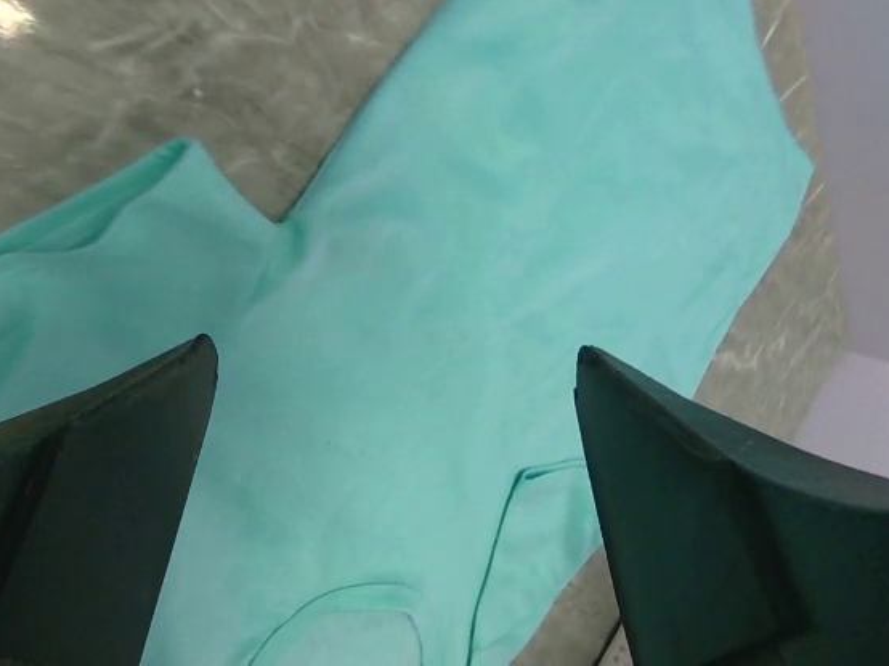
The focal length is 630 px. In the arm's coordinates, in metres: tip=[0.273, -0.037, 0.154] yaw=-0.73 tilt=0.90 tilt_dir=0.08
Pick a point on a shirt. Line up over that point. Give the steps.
Shirt: pixel (517, 217)
Going straight down, the gripper lands at: (175, 254)
Error right in the picture ≈ 0.201 m
Error up in the picture ≈ -0.006 m (measured in the arm's xy plane; from this camera angle, the point appears above the landing spot)
Picture right, in the arm's axes = (cos(yaw), sin(yaw)) = (cos(-0.73), sin(-0.73)) = (0.745, -0.667)
Picture up, in the arm's axes = (-sin(yaw), cos(yaw)) = (0.667, 0.745)
Move = error right × picture right + error up × picture up = 0.201 × (0.745, -0.667) + (-0.006) × (0.667, 0.745) = (0.146, -0.139) m
New position = tip + move = (0.273, -0.037) + (0.146, -0.139) = (0.419, -0.176) m
Length of the move = √(0.146² + (-0.139)²) = 0.202 m
Lined up already (within 0.02 m)? 0.202 ≥ 0.02, so no
